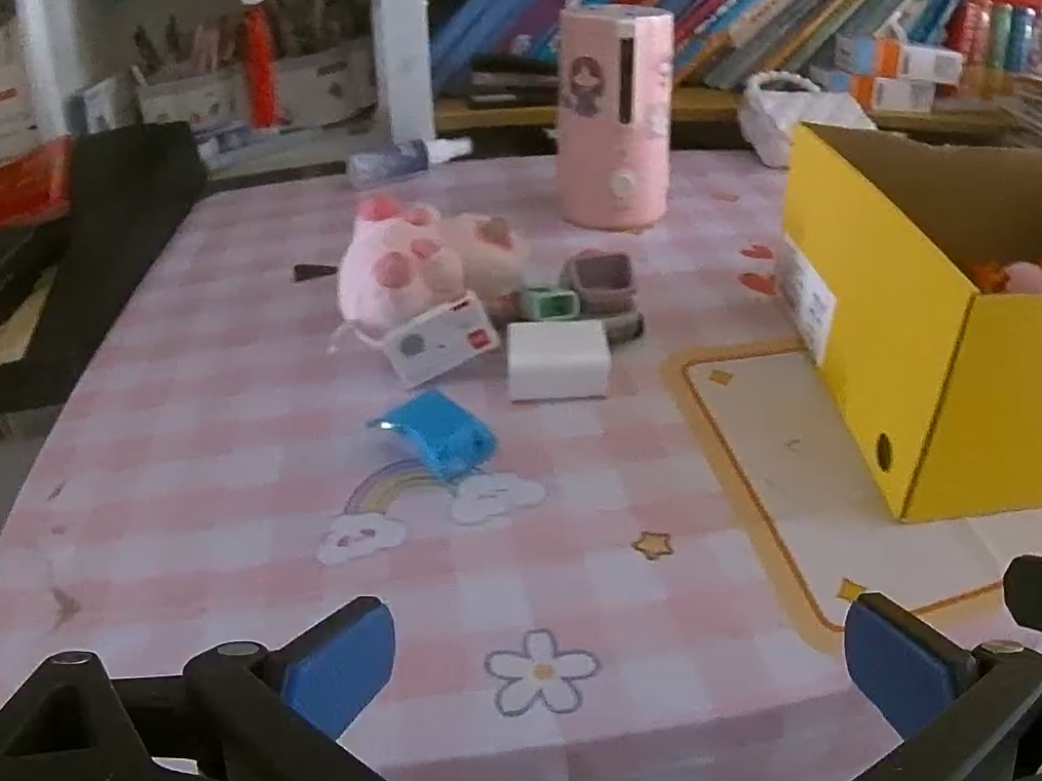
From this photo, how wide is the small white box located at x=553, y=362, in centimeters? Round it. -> 5
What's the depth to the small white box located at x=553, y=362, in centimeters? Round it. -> 39
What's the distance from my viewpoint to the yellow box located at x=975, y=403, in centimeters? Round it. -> 29
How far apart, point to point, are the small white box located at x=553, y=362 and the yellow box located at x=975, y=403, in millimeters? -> 205
